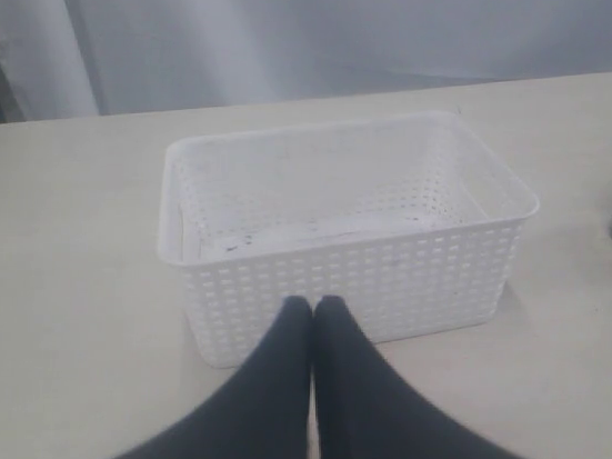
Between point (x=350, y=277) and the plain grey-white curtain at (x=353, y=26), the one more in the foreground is point (x=350, y=277).
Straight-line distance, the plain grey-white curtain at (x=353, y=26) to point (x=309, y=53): 7.3 cm.
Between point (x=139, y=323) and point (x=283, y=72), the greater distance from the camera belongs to point (x=283, y=72).
